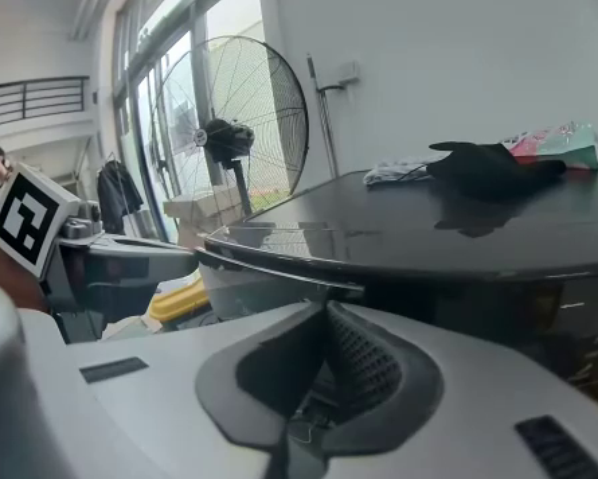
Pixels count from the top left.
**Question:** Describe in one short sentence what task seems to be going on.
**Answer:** A gripper seems to be approaching a dark table to handle the cloth items on it.

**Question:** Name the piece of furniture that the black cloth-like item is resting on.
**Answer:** a dark, glossy table

**Question:** is the camera less than 50 cm away from the spot at pixel (x=342, y=90)
Return a boolean.
**Answer:** False

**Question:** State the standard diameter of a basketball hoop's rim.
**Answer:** 18 inches (about 46 cm)

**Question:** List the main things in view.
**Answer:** gripper, dark table, black cloth-like item, large fan, windows, black-and-white marker, cardboard boxes, yellow object, railing

**Question:** What's the distance to the dark cloth at pixel (x=481, y=167) from the camera position?
**Answer:** 15.2 cm.

